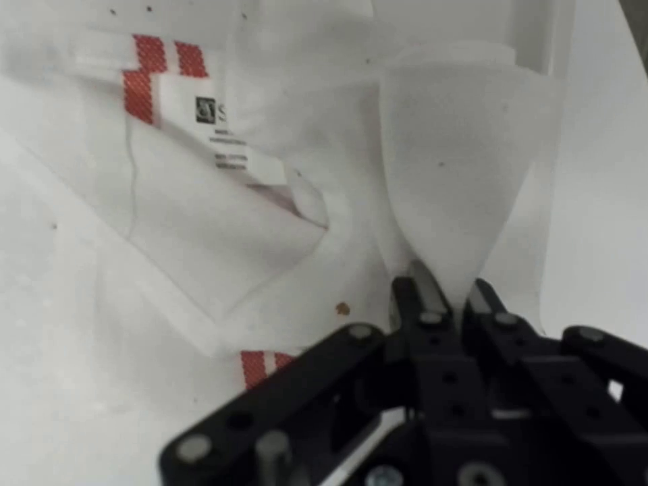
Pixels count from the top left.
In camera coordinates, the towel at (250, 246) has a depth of 201 millimeters.
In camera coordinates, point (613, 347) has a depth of 115 millimeters.
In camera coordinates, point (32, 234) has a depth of 190 millimeters.
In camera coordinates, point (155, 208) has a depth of 195 millimeters.
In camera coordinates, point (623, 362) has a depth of 110 millimeters.
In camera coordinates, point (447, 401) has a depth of 90 millimeters.
